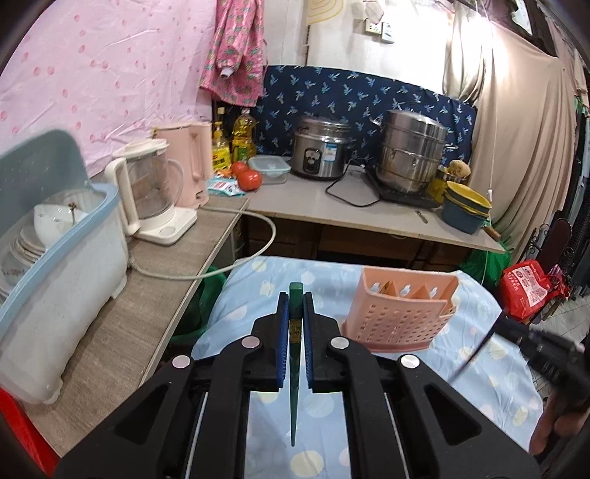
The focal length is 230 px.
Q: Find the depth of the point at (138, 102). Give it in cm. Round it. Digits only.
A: 50
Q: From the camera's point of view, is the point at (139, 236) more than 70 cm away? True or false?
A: false
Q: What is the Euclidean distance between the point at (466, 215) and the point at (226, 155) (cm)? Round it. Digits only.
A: 95
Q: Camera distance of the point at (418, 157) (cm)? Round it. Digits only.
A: 73
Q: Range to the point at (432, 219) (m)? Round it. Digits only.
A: 0.79
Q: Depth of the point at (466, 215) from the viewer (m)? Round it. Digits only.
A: 0.69
